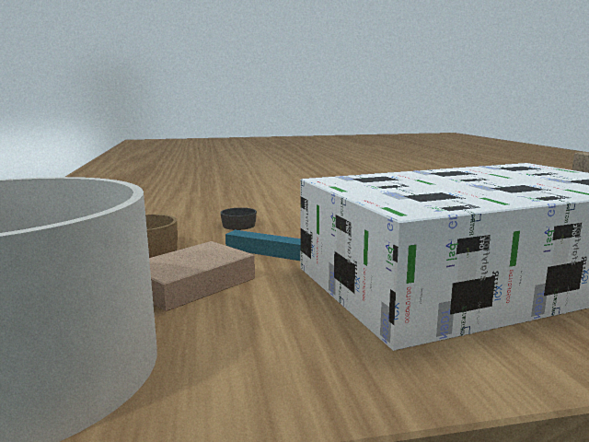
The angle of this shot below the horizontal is 15 degrees.
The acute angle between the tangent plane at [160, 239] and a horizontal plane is 88 degrees.
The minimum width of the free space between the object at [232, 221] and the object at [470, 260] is 128 mm.
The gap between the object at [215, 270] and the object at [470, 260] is 40 mm.
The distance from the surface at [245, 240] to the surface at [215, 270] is 91 mm.
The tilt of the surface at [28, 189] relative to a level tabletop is 90 degrees.
